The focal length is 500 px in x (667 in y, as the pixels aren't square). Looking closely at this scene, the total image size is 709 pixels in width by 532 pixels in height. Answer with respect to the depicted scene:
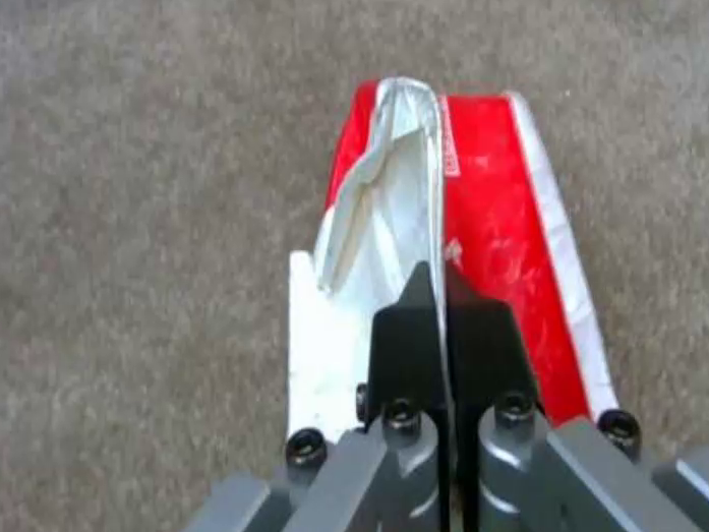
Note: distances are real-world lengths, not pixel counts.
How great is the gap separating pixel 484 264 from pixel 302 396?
6.3 cm

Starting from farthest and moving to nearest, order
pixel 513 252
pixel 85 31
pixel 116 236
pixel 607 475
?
pixel 85 31
pixel 116 236
pixel 513 252
pixel 607 475

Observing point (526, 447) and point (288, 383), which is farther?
point (288, 383)

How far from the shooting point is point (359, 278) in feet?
0.502

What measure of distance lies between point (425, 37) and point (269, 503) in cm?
18.4

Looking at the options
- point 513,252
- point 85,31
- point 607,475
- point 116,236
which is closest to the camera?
point 607,475

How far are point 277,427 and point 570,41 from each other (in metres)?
0.173

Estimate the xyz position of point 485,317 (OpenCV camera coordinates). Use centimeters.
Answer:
(2.9, 0.8, 10.8)

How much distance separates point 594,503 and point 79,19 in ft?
0.878

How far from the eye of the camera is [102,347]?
17.2 centimetres

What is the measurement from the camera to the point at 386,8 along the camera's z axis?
0.232 m

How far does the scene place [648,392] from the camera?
147 millimetres

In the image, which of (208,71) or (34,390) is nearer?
(34,390)

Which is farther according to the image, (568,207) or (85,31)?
(85,31)

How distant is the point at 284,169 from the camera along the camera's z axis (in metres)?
0.196

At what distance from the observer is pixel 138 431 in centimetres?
15.9

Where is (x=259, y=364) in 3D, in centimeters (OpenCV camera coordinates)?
(-3.0, 2.3, 16.4)

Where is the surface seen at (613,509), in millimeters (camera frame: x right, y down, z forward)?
(33, 23, 62)

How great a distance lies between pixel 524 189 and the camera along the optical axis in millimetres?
161

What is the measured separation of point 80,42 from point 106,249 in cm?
9.6

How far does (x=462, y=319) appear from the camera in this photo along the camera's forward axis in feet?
0.357

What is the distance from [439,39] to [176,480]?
0.546 ft

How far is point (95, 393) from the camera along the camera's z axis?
0.166 meters
